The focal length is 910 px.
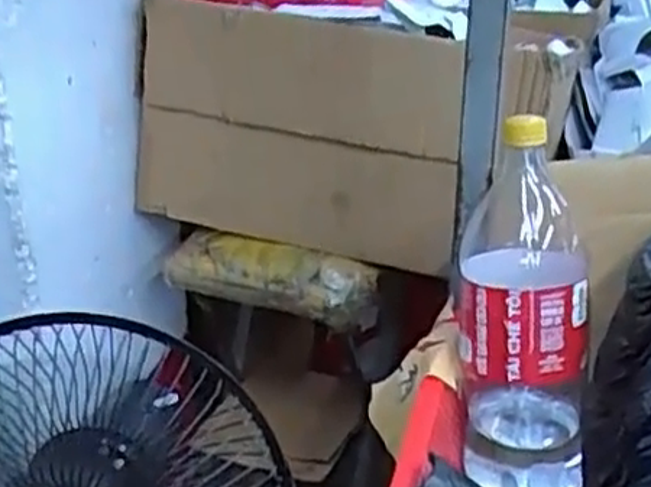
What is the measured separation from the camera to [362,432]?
143.3 centimetres

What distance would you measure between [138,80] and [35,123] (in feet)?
0.571

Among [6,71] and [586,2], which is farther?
[586,2]

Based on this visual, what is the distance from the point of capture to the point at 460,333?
68.0 centimetres

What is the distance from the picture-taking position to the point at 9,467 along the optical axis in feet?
1.658

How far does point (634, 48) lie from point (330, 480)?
806 millimetres

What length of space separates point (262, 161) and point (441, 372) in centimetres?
69.1

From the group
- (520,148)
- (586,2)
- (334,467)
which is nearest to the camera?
(520,148)

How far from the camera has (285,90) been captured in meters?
1.249

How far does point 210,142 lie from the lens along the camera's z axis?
1332mm

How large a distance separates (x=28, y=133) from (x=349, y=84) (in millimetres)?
445

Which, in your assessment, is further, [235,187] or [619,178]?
[235,187]

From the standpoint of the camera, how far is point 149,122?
1354mm

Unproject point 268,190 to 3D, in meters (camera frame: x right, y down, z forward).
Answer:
(-0.084, -0.078, 1.330)

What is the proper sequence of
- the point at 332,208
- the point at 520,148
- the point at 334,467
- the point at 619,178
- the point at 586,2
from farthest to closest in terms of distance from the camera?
the point at 586,2, the point at 334,467, the point at 332,208, the point at 619,178, the point at 520,148

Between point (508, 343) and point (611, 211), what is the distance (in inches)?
6.65

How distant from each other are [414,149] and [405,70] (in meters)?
0.109

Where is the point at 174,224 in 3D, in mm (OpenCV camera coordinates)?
(-241, -30, 1451)

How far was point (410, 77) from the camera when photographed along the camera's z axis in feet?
4.020

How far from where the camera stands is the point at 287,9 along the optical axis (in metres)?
1.329

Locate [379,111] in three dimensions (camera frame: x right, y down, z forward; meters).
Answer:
(0.075, -0.182, 1.253)

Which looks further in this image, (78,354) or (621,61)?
(621,61)

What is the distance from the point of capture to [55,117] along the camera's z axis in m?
1.238
